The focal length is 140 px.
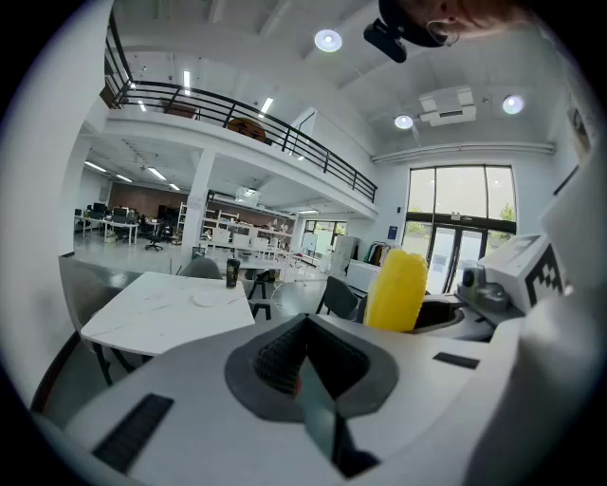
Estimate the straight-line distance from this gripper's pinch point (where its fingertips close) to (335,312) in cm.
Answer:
165.1

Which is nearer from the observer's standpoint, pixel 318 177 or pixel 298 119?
pixel 318 177

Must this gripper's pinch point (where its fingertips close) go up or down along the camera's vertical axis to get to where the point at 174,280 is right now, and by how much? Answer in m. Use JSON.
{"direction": "down", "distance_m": 0.186}

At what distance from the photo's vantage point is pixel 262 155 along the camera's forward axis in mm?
2473

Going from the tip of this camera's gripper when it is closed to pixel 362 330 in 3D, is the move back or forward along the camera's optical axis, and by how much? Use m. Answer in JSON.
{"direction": "back", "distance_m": 0.039}

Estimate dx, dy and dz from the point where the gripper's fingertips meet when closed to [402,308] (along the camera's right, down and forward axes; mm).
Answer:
(71, -1, -15)

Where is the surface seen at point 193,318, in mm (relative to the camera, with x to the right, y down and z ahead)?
(-459, 317, 473)

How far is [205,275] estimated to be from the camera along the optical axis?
3.719ft

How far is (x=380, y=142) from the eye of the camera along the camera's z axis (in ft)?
14.995

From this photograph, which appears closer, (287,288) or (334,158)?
(287,288)

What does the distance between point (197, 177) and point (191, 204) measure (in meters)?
0.486

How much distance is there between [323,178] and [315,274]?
310.7cm

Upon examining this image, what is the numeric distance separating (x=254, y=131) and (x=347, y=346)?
3.742m

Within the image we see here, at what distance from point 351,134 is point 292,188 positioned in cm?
267.8

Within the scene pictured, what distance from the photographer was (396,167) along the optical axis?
4369 mm

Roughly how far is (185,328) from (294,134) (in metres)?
4.214

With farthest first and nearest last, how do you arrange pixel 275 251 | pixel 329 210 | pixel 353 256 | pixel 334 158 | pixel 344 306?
pixel 329 210 > pixel 353 256 > pixel 334 158 > pixel 275 251 > pixel 344 306

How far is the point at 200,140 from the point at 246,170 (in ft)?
4.969

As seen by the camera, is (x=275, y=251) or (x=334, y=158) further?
(x=334, y=158)

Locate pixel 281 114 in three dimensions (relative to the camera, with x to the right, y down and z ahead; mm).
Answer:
(-703, -4082, 3601)

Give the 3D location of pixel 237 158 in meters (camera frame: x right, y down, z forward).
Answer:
(-1.203, -1.557, 2.258)

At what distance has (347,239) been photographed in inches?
201.09

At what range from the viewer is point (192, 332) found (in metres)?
0.393

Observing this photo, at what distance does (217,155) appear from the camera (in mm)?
2140

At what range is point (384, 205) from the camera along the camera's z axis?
15.107ft

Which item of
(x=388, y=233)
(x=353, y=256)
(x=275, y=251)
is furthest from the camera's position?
(x=353, y=256)

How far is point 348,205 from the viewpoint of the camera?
12.861 feet
